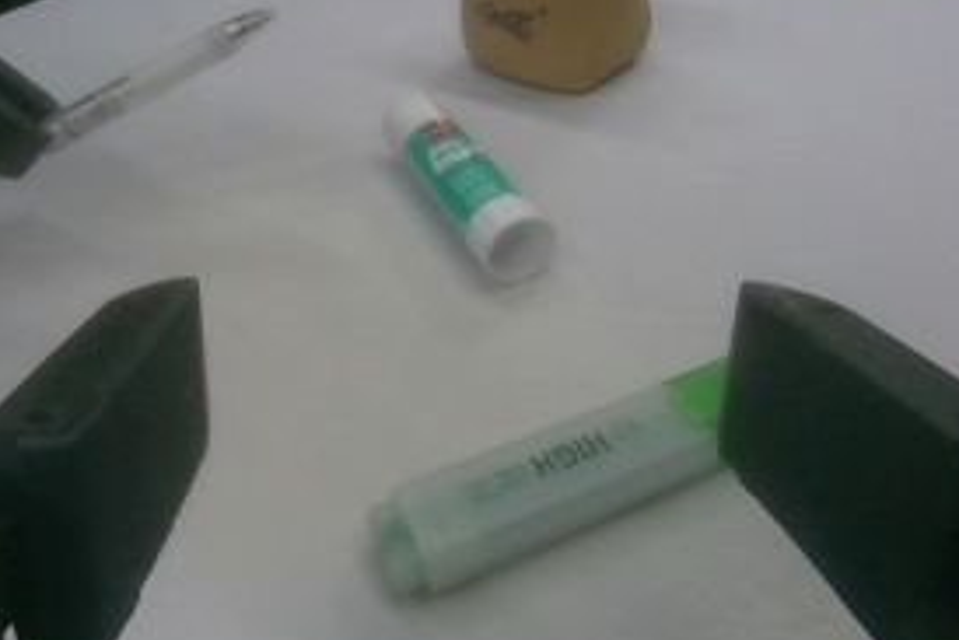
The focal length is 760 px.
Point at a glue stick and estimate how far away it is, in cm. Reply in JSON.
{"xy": [505, 229], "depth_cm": 23.5}
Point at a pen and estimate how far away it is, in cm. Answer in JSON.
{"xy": [131, 89], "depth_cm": 27.0}
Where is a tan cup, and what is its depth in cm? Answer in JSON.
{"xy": [558, 19], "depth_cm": 31.5}
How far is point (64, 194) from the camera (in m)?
0.328
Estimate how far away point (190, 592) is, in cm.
18.1
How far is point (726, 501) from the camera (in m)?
0.181
